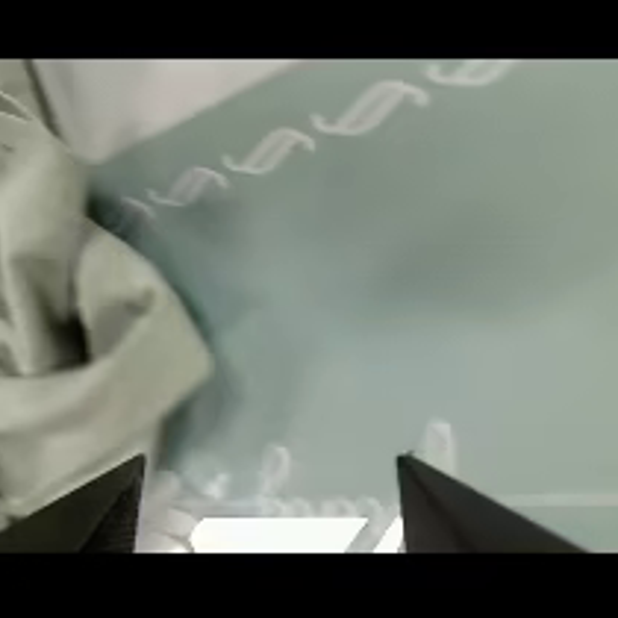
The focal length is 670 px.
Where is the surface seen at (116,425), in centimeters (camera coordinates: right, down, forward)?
(-7.5, 4.5, 25.7)

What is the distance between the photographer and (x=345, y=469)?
0.796 feet

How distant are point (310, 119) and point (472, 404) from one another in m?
0.099

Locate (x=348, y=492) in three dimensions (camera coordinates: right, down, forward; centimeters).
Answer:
(1.5, 6.7, 24.6)

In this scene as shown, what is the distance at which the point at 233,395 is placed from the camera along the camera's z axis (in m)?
0.257

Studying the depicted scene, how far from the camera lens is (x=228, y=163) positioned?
222mm

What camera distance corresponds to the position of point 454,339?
205 mm

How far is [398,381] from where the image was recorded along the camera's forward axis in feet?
0.721

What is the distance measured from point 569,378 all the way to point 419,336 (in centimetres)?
4.4

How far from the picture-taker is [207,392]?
0.865ft

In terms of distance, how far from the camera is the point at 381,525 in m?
0.243

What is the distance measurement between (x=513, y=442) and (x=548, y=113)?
0.095 meters

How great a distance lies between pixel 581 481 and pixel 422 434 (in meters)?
0.048

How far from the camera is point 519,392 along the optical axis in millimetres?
202

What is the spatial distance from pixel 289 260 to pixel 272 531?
118 mm

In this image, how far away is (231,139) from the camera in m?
0.219

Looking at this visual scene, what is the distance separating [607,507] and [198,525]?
16.9cm

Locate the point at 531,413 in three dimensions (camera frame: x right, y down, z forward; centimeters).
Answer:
(6.5, 3.1, 20.2)
